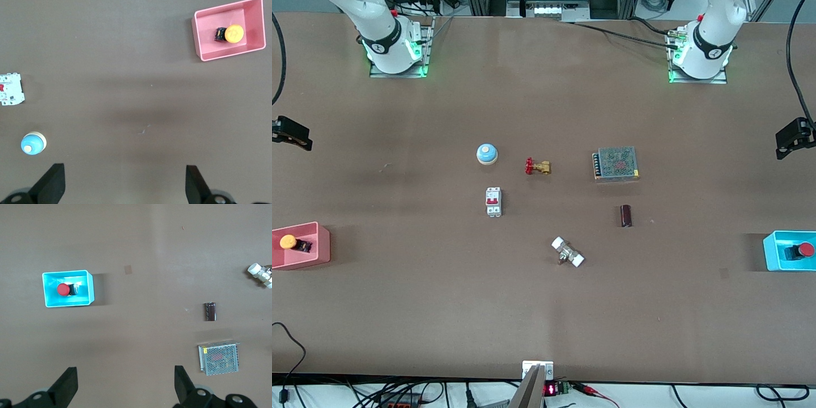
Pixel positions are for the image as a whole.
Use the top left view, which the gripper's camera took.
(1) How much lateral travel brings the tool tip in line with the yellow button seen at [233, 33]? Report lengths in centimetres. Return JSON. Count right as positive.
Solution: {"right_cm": 21.2}
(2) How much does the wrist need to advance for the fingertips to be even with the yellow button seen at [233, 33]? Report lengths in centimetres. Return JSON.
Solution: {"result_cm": 29.0}
